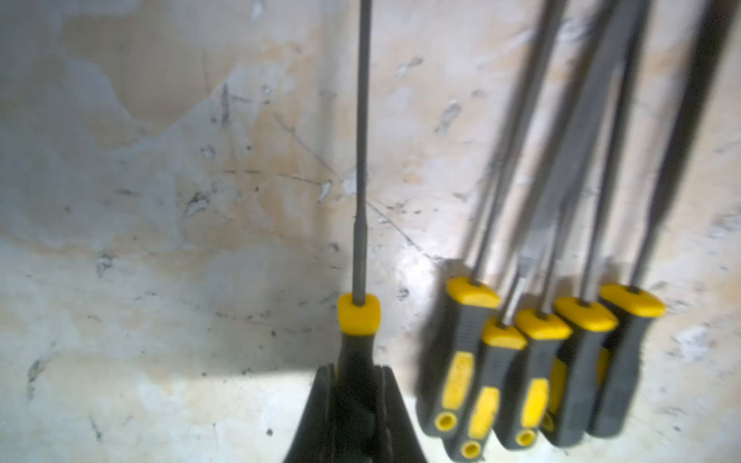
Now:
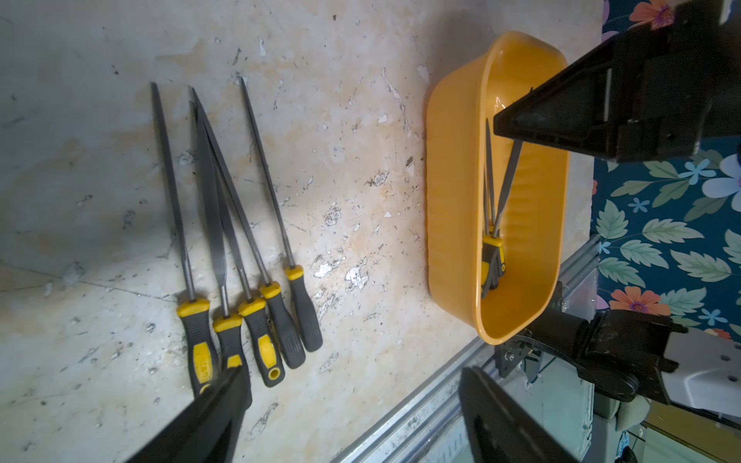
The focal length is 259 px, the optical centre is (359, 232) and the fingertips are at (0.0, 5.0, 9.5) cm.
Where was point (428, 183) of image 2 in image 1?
out of view
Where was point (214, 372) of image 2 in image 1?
[462, 400]
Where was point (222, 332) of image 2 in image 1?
[492, 348]
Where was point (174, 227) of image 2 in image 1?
[498, 154]
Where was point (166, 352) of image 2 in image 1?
[404, 334]
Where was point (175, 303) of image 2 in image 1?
[442, 273]
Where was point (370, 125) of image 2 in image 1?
out of view
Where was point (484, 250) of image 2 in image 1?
out of view
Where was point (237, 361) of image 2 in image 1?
[493, 397]
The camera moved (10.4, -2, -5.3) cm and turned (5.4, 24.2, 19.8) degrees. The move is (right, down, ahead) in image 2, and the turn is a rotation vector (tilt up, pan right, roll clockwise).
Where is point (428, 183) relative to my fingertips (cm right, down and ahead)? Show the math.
Same point in image 1: out of view, so can't triangulate
Estimated depth ≈ 24.9 cm
Right of the camera ≈ 6.6 cm
Down from the camera ≈ -4.4 cm
Offset = (right, down, depth) − fingertips = (6.6, -4.4, 24.9) − (0.0, 5.0, 9.5) = (6.6, -9.4, 15.4) cm
Between the fingers? no
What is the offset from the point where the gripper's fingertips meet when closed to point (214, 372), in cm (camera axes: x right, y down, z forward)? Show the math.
Same point in image 1: (462, 400)
Lens distortion: small
Corrected for the turn = (462, 400) rotated by (-5.4, -24.2, -19.8) degrees = (403, 389)
Shift in x = 403 − 214 = 189 px
Pixels from centre = 403 − 359 = 44 px
Depth = (focal length × move right − pixels from centre × move ahead) ÷ shift = (259 × 10.4 − 44 × (-5.3)) ÷ 189 = (2693.6 − (-233.2)) ÷ 189 = 2926.8 ÷ 189 = 15.5 cm
Right of the camera ≈ -8.8 cm
Down from the camera ≈ 7.9 cm
Offset = (right, down, depth) − fingertips = (-8.8, 7.9, 15.5) − (0.0, 5.0, 9.5) = (-8.8, 2.9, 6.0) cm
Between the fingers? no
